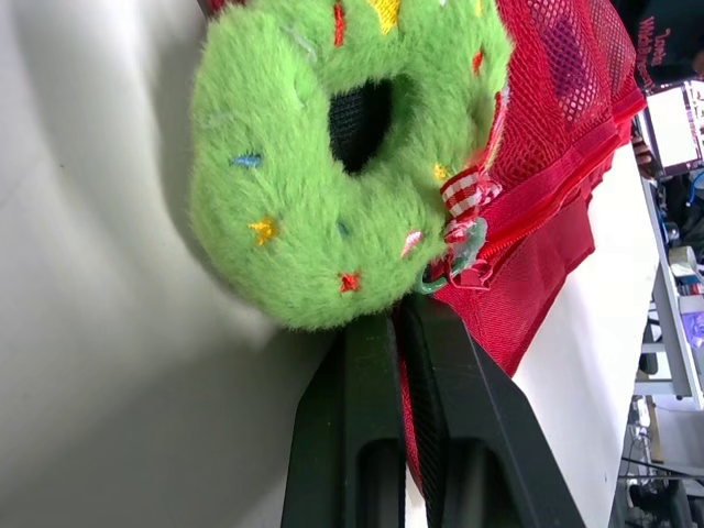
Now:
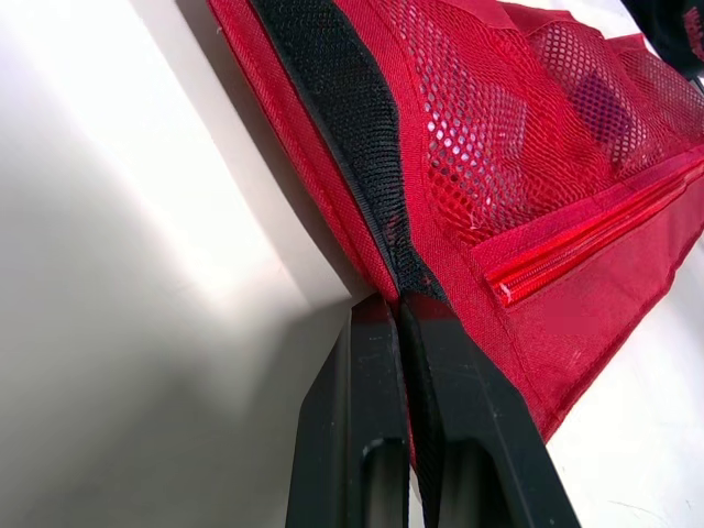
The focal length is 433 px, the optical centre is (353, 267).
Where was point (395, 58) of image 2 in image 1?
out of view
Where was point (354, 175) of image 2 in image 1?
moved
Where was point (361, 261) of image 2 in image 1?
moved
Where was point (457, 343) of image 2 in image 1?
on the gripper
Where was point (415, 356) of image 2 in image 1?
on the gripper
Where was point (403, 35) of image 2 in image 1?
out of view
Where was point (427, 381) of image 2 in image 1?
on the gripper
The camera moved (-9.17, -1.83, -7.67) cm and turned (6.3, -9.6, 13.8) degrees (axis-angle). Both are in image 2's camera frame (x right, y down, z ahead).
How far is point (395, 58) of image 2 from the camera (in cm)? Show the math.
Same point in image 1: out of view, so can't triangulate
Estimated depth ≈ 11.9 cm
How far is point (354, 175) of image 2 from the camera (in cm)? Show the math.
Same point in image 1: it moved, so can't triangulate
Estimated depth ≈ 8.9 cm
